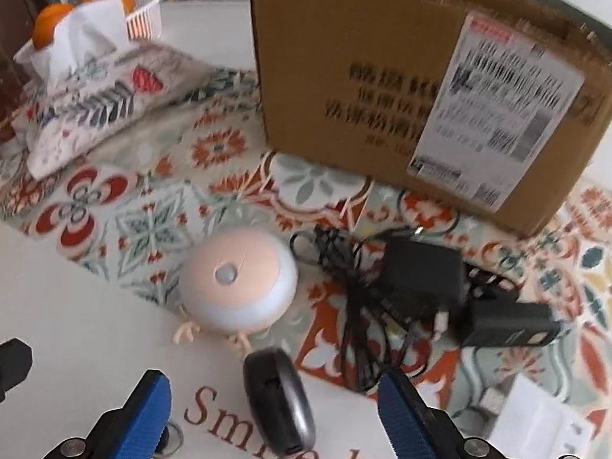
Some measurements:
**If only the left half of the picture were kept, would the black adapter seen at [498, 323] be cropped out?**
yes

**In a horizontally flipped copy of this photo, which side of the black mouse would the black adapter be on: left or right?**
left

**Compared with panning left, does panning the camera right carry less or more chance of the cardboard box seen at [433, 81] blocking the middle of the view?**
more

**If each object's y is its pixel distance from the top edge of the image, which is nearer zero, the black mouse or the black adapter?**
the black adapter

